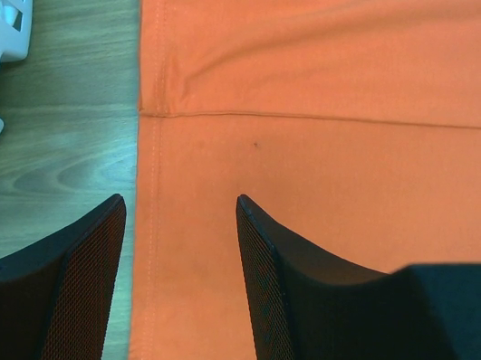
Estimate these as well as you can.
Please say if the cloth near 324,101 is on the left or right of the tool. right
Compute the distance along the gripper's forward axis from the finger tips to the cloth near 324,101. about 118 mm
